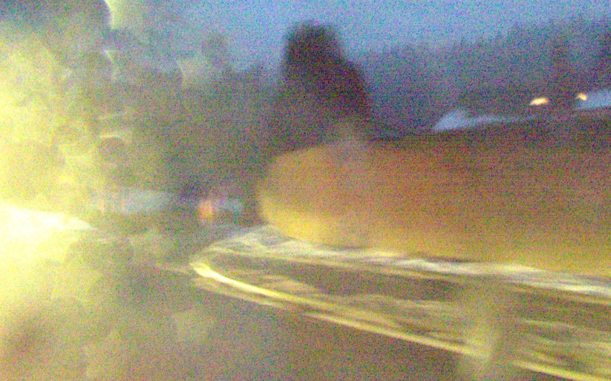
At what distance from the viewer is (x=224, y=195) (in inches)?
2693

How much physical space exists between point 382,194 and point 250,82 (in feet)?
222

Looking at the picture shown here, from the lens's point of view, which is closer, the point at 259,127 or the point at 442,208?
the point at 442,208

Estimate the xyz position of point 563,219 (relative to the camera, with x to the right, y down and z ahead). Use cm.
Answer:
(311, 34, 662)

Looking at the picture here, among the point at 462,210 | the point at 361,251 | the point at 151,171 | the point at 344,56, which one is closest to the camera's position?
the point at 462,210

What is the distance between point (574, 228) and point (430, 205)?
220 centimetres

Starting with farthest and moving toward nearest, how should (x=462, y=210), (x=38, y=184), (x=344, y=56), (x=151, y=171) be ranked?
1. (x=151, y=171)
2. (x=38, y=184)
3. (x=344, y=56)
4. (x=462, y=210)

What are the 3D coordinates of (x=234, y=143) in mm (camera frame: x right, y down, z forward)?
(-7603, -5085, 65603)

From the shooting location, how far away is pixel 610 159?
241 inches

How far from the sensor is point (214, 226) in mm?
45086

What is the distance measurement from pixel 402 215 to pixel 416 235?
15.2 inches

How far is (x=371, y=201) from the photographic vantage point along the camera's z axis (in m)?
9.09

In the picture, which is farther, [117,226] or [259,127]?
[259,127]

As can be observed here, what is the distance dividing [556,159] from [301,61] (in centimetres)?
1402

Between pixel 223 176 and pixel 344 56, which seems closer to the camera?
pixel 344 56

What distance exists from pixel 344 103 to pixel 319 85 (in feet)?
3.72

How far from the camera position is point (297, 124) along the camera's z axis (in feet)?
63.5

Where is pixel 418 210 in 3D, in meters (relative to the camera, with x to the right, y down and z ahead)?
(1.68, 0.29, 8.38)

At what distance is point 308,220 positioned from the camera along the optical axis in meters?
10.9

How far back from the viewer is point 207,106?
206 feet

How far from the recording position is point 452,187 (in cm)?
785

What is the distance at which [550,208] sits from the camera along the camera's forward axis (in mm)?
6744

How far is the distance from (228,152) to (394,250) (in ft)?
203
